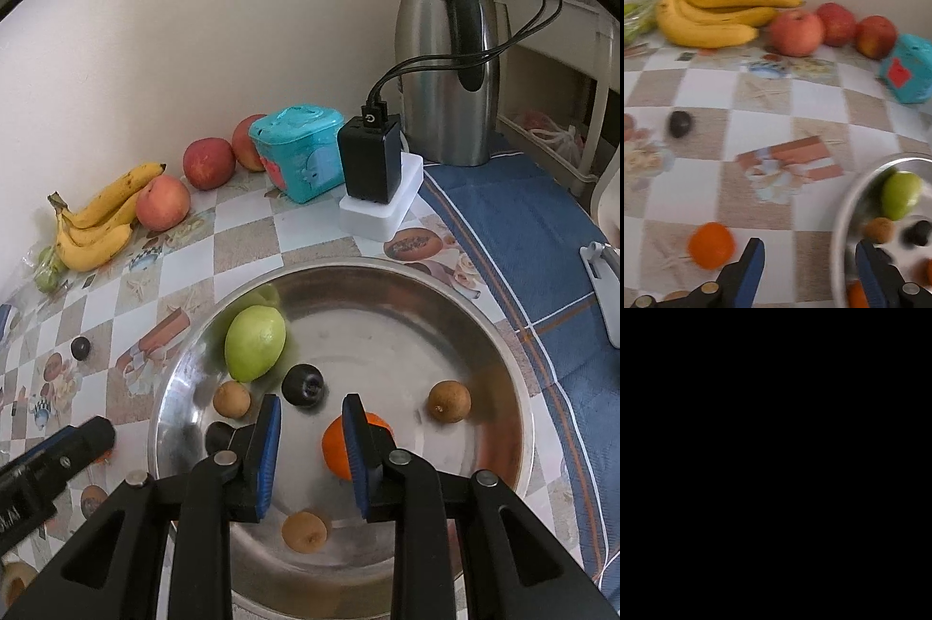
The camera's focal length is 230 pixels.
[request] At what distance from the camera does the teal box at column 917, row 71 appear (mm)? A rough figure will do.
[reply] 254
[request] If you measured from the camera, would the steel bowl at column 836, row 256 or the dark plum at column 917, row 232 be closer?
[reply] steel bowl
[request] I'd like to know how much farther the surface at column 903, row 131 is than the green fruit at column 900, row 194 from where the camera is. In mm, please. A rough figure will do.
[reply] 87
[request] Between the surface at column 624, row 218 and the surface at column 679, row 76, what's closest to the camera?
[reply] surface at column 624, row 218
